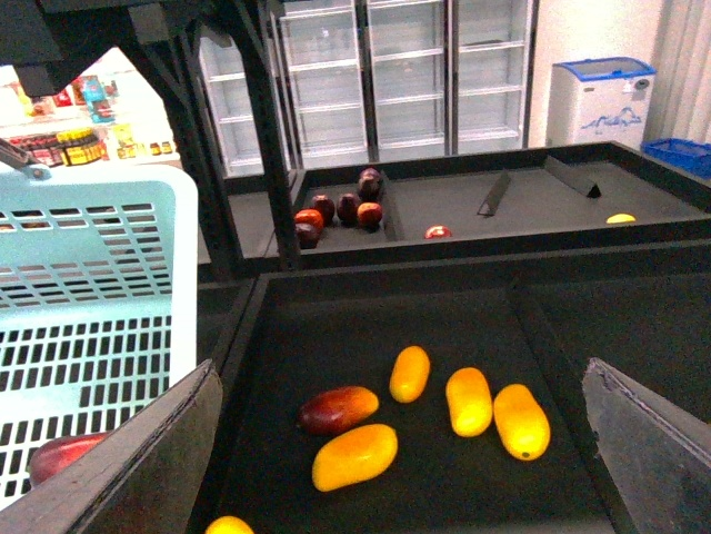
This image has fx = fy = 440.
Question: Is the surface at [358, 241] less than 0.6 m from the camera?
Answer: No.

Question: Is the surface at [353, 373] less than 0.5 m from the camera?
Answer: No.

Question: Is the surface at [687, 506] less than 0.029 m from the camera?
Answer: No.

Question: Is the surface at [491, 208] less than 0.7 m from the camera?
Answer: No.

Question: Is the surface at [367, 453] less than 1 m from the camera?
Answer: Yes.

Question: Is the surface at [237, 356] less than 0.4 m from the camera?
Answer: No.

